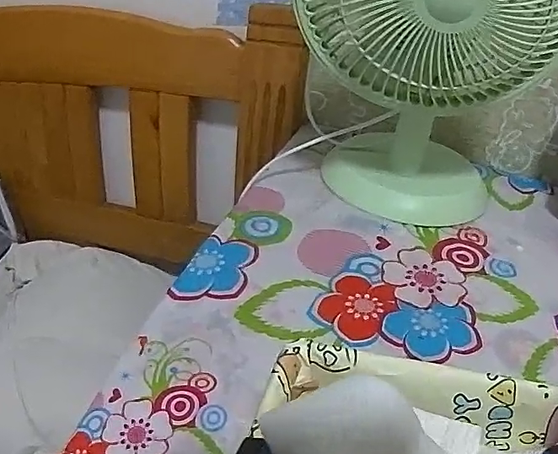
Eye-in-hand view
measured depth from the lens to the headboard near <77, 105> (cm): 71
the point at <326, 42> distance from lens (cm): 37
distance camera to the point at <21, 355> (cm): 40
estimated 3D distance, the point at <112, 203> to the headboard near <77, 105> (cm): 17
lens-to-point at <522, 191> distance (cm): 55
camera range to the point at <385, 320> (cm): 35
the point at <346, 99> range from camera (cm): 60
